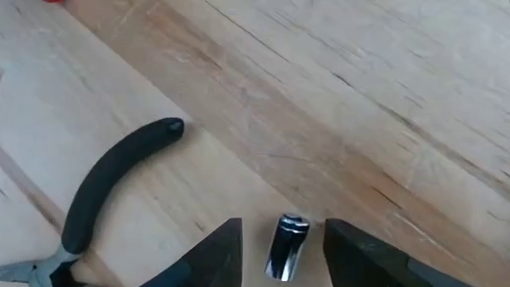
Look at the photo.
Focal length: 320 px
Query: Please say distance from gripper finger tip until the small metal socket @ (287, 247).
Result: 0.6 cm.
